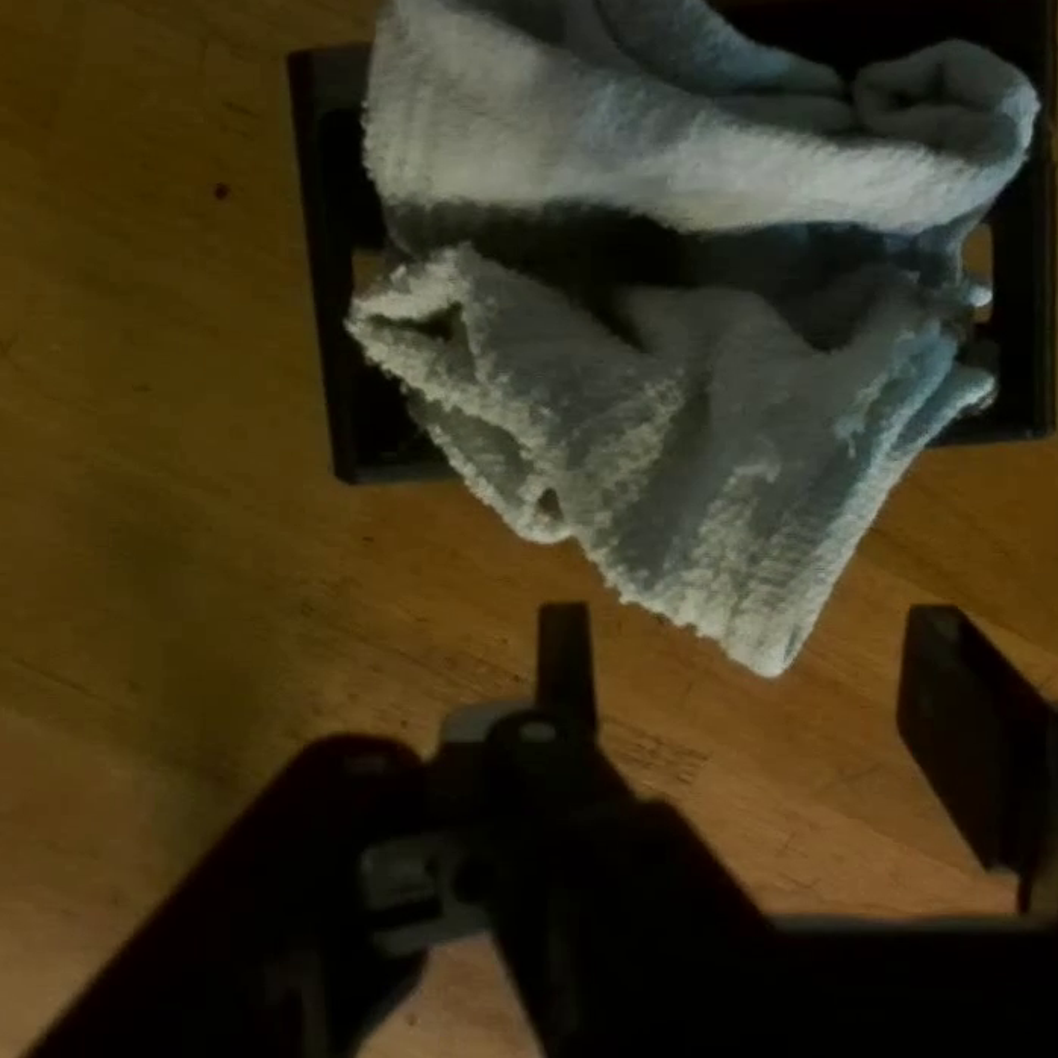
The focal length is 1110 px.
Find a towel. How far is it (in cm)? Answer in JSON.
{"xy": [663, 317], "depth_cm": 18.8}
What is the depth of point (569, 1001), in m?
0.100
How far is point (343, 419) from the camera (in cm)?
21.2
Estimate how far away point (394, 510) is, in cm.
34.9
